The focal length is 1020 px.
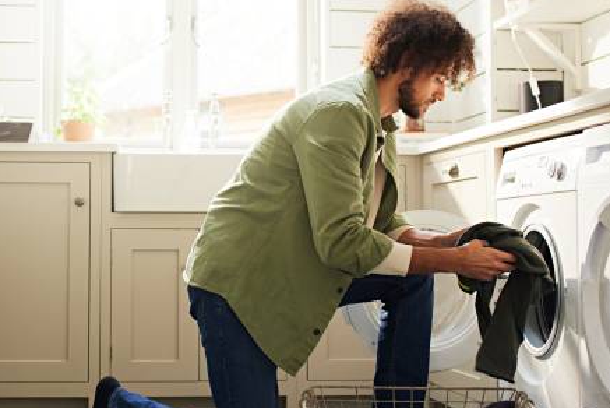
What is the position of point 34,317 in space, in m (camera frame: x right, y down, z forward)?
(-0.92, 0.39, 3.43)

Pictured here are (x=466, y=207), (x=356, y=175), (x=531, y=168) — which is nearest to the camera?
(x=356, y=175)

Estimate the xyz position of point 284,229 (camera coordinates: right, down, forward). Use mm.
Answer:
(-48, 58, 2314)

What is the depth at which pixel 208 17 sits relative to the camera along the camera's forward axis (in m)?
4.32

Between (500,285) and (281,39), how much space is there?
1.91 meters

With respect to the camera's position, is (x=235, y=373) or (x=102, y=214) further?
(x=102, y=214)

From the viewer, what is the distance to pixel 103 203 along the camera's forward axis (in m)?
3.48

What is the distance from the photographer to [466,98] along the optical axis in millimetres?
4176

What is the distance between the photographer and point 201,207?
3.54m

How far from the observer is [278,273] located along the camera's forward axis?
91.1 inches

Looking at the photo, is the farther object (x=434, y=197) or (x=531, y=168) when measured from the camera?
(x=434, y=197)

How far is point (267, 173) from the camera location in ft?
7.77

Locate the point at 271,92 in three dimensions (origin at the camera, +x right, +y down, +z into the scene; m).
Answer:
(-0.14, -0.47, 4.36)

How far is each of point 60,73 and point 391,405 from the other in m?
2.34

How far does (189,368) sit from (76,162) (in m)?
0.81

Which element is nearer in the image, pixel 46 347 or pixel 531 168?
pixel 531 168

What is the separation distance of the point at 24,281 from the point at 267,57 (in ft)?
4.99

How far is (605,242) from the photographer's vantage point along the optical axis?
2.30 m

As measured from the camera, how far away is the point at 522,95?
3.52 m

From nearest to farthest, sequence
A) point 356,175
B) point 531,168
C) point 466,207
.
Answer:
point 356,175, point 531,168, point 466,207

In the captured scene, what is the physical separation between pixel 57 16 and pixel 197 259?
2.15m

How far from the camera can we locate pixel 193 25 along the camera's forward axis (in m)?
4.28

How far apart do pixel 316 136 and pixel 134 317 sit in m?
1.50
